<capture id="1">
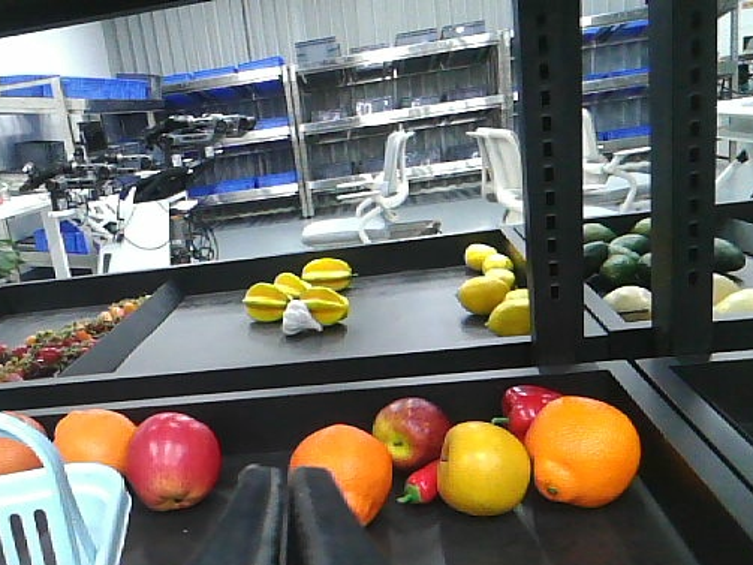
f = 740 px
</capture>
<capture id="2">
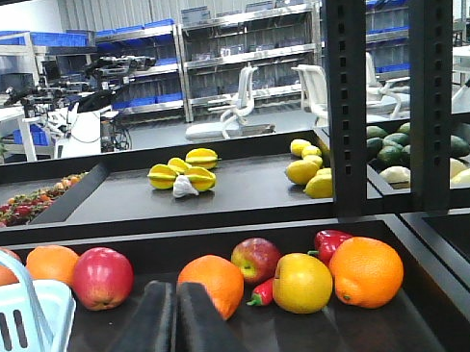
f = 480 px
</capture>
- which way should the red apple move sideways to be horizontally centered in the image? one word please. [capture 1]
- right
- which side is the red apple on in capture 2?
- left
